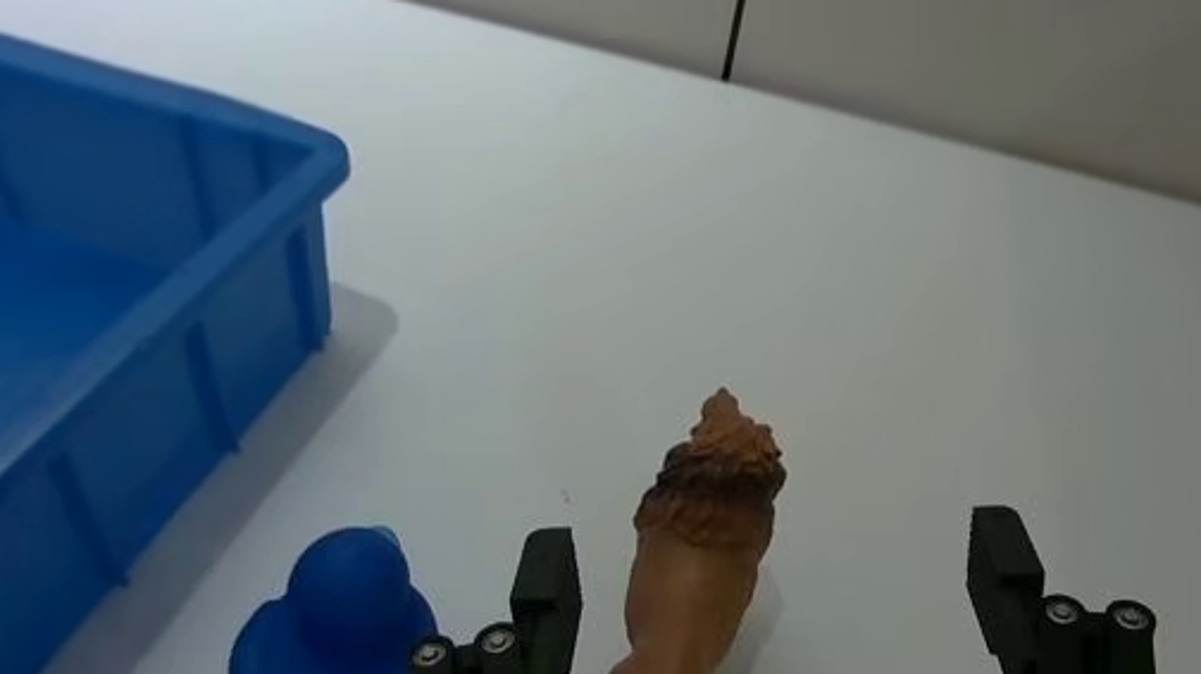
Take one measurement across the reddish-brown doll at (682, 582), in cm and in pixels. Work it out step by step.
True span ≈ 3.0 cm
Endpoints: (633, 567), (749, 604)
Span in the image = √((749 - 633)² + (604 - 567)²) = 122 px
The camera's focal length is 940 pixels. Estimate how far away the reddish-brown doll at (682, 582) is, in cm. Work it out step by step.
Distance = focal length × true span / span in the image = 940 × 3.0 / 122 = 23.1 cm
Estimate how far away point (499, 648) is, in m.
0.148
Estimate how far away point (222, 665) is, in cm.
24.0
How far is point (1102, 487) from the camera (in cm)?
34.6
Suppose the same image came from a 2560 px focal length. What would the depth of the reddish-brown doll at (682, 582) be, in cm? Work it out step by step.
Distance = focal length × true span / span in the image = 2560 × 3.0 / 122 = 63.0 cm
